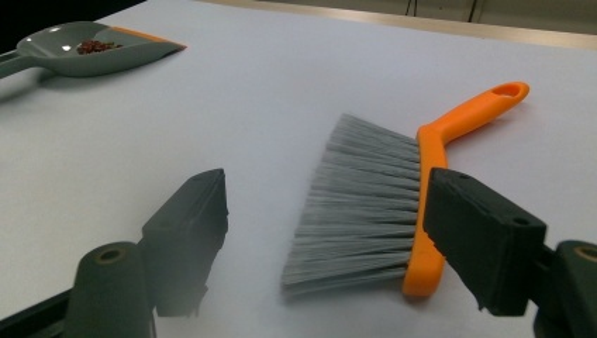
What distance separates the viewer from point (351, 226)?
169 mm

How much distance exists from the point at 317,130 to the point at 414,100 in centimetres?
9.2

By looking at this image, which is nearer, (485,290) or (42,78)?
(485,290)

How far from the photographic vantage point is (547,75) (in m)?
0.274

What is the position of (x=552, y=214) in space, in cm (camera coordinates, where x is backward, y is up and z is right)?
(-17.1, -2.6, 14.4)

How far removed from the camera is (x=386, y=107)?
260mm

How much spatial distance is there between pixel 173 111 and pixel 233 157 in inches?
3.84

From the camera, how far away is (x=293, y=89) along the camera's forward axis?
0.295 m

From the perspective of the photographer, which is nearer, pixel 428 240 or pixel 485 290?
pixel 485 290

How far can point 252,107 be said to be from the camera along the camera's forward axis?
278mm

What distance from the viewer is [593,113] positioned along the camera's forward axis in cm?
23.0

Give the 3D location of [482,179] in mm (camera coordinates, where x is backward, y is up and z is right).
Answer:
(-193, -6, 118)

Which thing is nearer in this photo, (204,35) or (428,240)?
(428,240)

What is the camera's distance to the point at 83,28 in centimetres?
44.4

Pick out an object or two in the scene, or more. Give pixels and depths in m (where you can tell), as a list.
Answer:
- brush (393, 204): 0.171 m
- dustpan (85, 54)

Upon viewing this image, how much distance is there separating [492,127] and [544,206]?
76 millimetres

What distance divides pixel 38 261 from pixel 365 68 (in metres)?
0.305

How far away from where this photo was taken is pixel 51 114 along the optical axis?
304 millimetres
